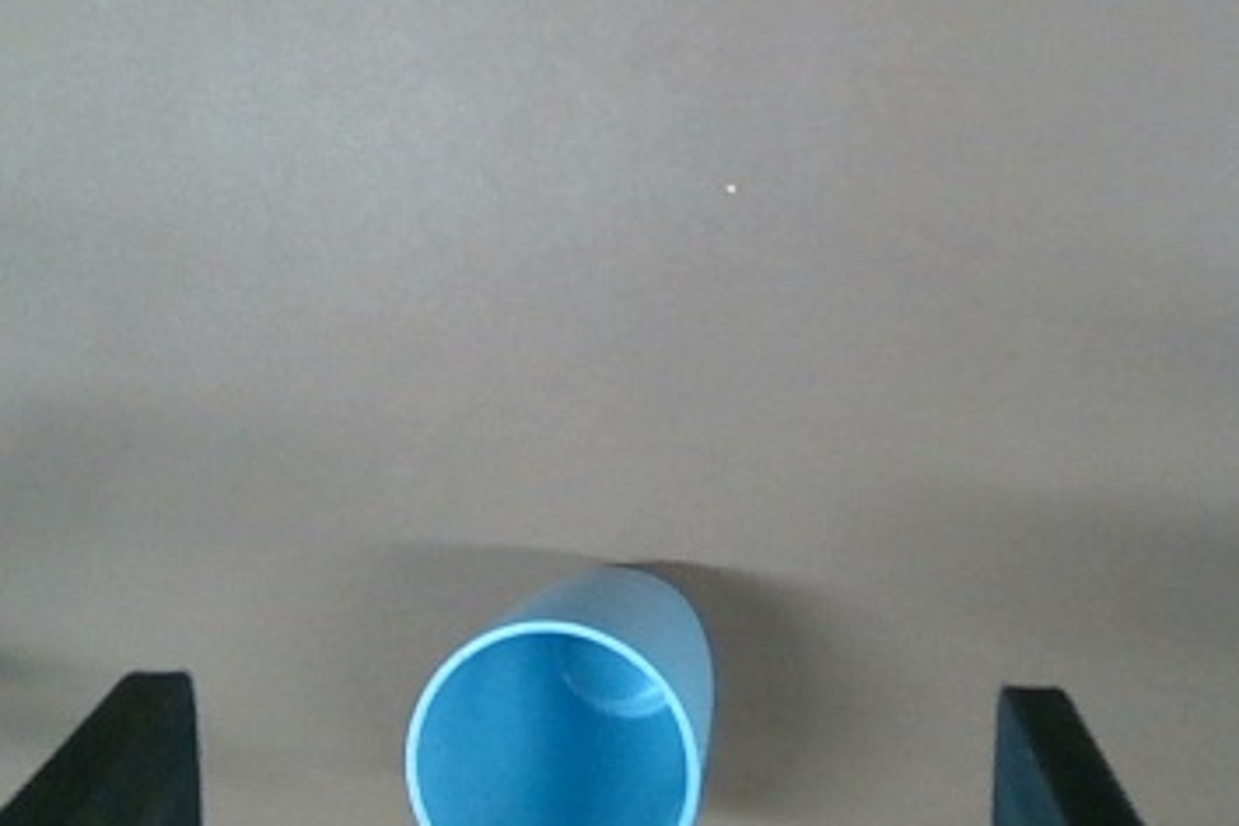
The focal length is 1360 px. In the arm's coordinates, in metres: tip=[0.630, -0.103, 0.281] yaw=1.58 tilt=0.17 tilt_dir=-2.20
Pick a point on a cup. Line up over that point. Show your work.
Cup: pixel (558, 736)
Where the gripper would land: (773, 443)
Error right in the picture ≈ -0.071 m
Error up in the picture ≈ -0.091 m
Picture right, in the arm's axes = (cos(yaw), sin(yaw)) = (cos(1.58), sin(1.58)) = (-0.009, 1.000)
Picture up, in the arm's axes = (-sin(yaw), cos(yaw)) = (-1.000, -0.009)
Move = error right · picture right + error up · picture up = -0.071 · (-0.009, 1.000) + (-0.091) · (-1.000, -0.009) = (0.092, -0.070) m
Target = tip + move = (0.630, -0.103) + (0.092, -0.070) = (0.722, -0.173) m
Length of the move = √(0.092² + (-0.070)²) = 0.116 m
Lined up already (within 0.02 m)? 0.116 ≥ 0.02, so no
